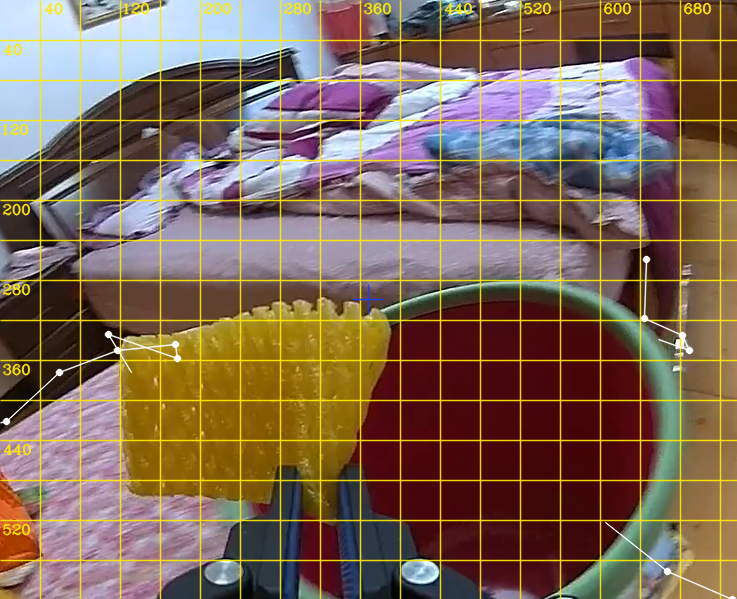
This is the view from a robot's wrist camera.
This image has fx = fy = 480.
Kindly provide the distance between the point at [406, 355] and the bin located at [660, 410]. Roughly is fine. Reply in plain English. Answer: Around 193 mm, point to point.
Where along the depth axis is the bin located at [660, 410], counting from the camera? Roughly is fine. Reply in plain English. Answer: It's roughly 195 mm from the lens.
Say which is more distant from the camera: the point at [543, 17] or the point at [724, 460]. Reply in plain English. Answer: The point at [543, 17], I'd say.
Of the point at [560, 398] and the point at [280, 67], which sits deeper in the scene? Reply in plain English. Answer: My answer is the point at [280, 67].
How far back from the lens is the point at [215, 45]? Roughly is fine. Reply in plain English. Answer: Approximately 2533 mm.
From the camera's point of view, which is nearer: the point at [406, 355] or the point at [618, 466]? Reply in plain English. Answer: The point at [618, 466] is nearer the lens.
